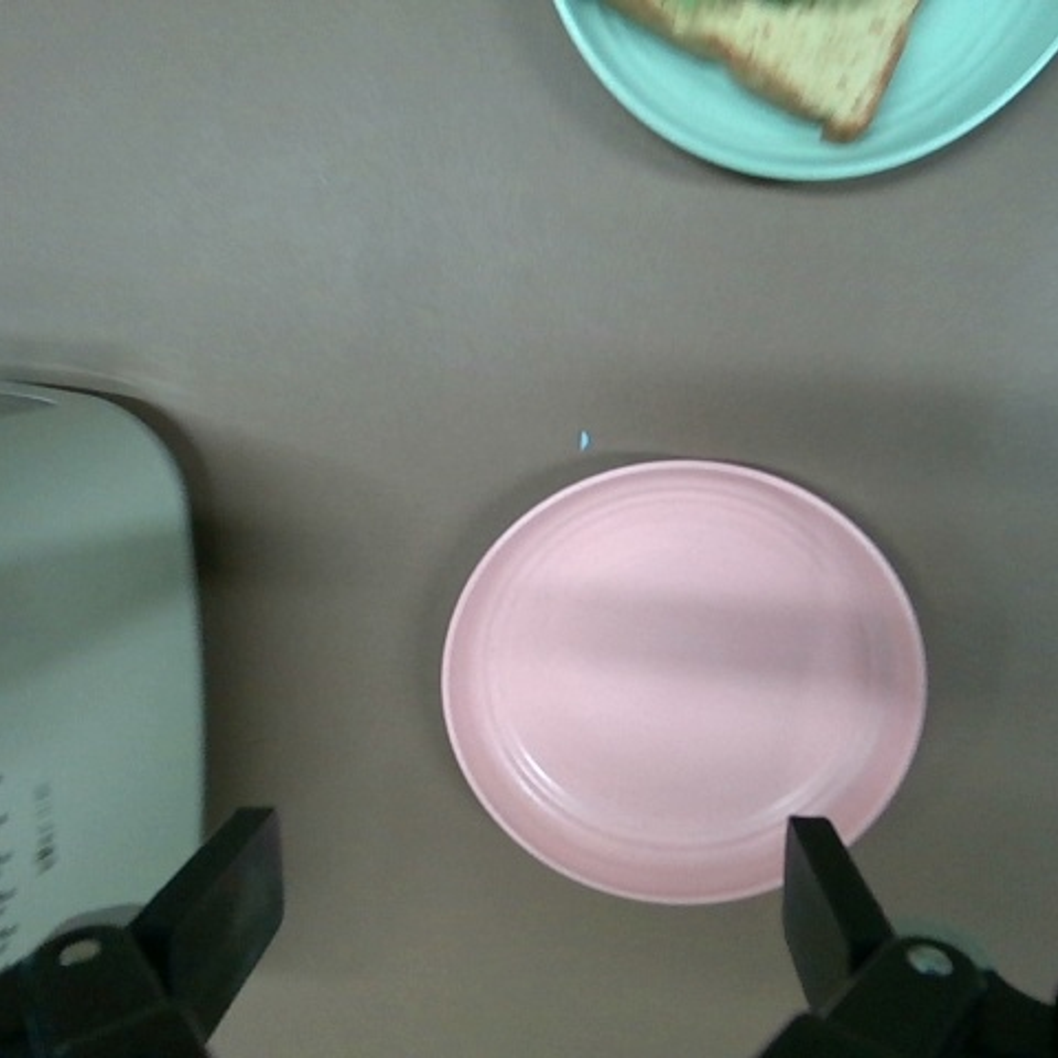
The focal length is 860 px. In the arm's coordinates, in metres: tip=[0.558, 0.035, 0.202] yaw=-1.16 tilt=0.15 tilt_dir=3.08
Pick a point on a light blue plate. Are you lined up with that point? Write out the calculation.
Light blue plate: at (970, 56)
Spot straight below the gripper: (596, 578)
Error right in the image ≈ 0.137 m
Error up in the image ≈ 0.195 m
Image right, in the arm's axes = (cos(yaw), sin(yaw)) = (cos(-1.16), sin(-1.16)) = (0.399, -0.917)
Image up, in the arm's axes = (-sin(yaw), cos(yaw)) = (0.917, 0.399)
Move = error right × image right + error up × image up = 0.137 × (0.399, -0.917) + 0.195 × (0.917, 0.399) = (0.233, -0.048) m
Goal = tip + move = (0.558, 0.035) + (0.233, -0.048) = (0.791, -0.013) m
Length of the move = √(0.233² + (-0.048)²) = 0.238 m
Lined up (within 0.02 m)? 0.238 ≥ 0.02, so no
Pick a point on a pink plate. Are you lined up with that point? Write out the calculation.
Pink plate: at (686, 655)
Spot straight below the gripper: (596, 578)
Error right in the image ≈ 0.038 m
Error up in the image ≈ -0.035 m
Image right, in the arm's axes = (cos(yaw), sin(yaw)) = (cos(-1.16), sin(-1.16)) = (0.399, -0.917)
Image up, in the arm's axes = (-sin(yaw), cos(yaw)) = (0.917, 0.399)
Move = error right × image right + error up × image up = 0.038 × (0.399, -0.917) + (-0.035) × (0.917, 0.399) = (-0.017, -0.049) m
Goal = tip + move = (0.558, 0.035) + (-0.017, -0.049) = (0.541, -0.014) m
Length of the move = √((-0.017)² + (-0.049)²) = 0.052 m
Lined up (within 0.02 m)? 0.052 ≥ 0.02, so no
